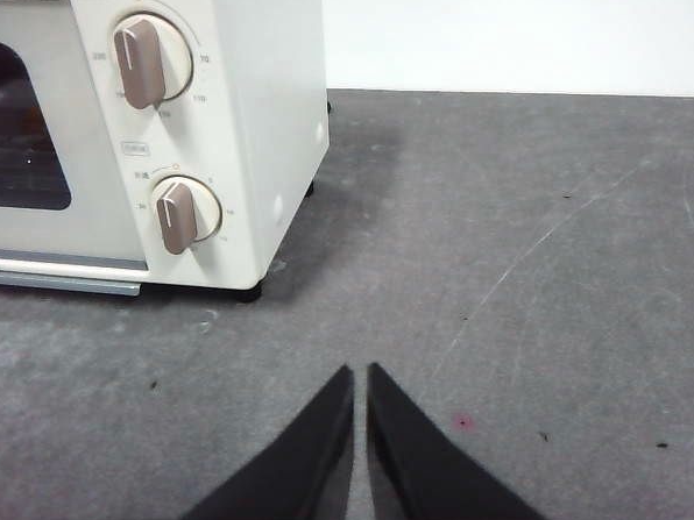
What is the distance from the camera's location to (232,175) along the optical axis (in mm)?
258

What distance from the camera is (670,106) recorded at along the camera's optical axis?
628 millimetres

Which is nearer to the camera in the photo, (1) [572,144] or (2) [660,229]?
(2) [660,229]

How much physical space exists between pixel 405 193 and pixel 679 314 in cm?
22.2

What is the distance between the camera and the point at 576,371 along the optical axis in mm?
280

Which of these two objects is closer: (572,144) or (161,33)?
(161,33)

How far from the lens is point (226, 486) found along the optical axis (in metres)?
0.074

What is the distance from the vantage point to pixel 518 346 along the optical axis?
29.7 cm

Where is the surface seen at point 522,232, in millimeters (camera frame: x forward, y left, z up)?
(398, -134, 21)

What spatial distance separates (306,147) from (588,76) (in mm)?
456

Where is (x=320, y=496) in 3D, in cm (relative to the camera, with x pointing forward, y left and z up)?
(7.7, 0.4, -3.4)

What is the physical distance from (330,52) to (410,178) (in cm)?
29.6

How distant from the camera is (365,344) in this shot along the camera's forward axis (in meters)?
0.300

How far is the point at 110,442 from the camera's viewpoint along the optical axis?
9.82 inches

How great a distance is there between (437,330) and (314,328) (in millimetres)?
72

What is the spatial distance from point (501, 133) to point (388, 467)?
1.753ft

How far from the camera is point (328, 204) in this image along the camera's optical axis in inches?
17.36

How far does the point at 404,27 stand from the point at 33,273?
519 mm

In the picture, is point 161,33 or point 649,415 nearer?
point 161,33

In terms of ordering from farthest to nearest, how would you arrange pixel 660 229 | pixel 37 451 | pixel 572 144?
pixel 572 144
pixel 660 229
pixel 37 451

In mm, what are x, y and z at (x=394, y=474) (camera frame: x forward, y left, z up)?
(80, -7, -33)

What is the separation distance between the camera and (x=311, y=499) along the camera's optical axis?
0.071 meters

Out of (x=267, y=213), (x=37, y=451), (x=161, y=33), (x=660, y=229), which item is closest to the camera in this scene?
(x=161, y=33)
